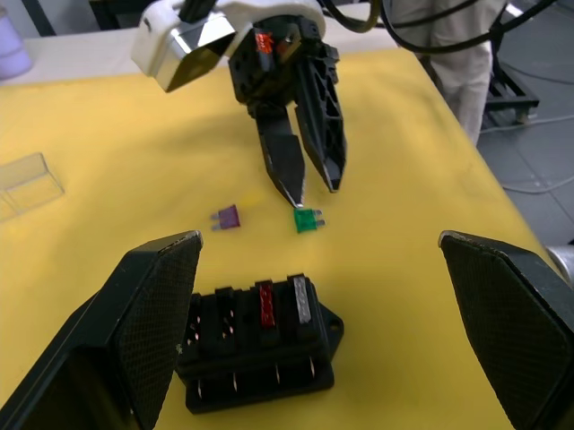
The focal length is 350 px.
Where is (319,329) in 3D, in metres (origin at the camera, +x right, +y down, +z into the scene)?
(0.013, 0.047, 0.144)

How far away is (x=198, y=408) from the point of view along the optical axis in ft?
0.489

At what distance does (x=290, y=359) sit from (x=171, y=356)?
0.262 feet

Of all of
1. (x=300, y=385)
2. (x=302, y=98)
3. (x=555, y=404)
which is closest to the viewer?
(x=555, y=404)

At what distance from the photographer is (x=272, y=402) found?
0.155 metres

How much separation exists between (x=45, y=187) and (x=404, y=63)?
35.4cm

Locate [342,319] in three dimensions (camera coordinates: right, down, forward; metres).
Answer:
(0.027, 0.052, 0.174)

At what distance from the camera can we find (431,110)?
0.973ft

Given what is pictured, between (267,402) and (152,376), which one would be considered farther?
(267,402)

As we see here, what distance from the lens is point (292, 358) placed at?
148 mm

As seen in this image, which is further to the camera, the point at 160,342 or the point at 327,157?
the point at 327,157

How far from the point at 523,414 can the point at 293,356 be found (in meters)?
0.092

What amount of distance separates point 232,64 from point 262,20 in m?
0.036

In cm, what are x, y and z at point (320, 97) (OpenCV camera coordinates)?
(1.9, -6.8, 20.7)

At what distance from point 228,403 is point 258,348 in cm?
3.0

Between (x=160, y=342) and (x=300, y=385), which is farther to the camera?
(x=300, y=385)

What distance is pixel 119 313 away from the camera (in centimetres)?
6.0

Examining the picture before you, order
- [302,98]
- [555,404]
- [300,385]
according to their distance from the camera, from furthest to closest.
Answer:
[302,98], [300,385], [555,404]

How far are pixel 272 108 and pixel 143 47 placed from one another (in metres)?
0.091

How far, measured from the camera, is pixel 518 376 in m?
0.069

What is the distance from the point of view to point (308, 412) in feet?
0.487

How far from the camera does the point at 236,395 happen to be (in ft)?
0.497

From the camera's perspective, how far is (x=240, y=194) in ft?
0.814
